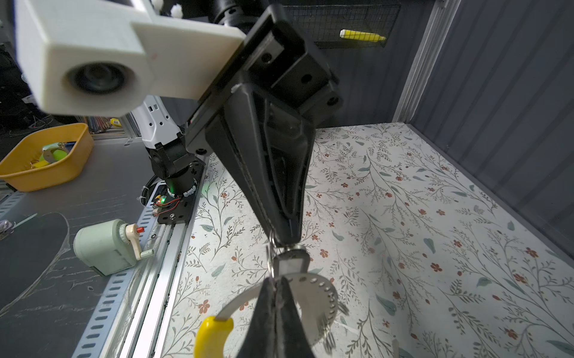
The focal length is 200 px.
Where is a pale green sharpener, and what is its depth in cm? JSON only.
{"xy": [106, 242], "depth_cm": 32.8}
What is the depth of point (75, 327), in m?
0.31
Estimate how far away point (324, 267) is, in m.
0.37
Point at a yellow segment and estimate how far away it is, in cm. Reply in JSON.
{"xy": [347, 34], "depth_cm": 48.8}
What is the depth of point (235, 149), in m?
0.11
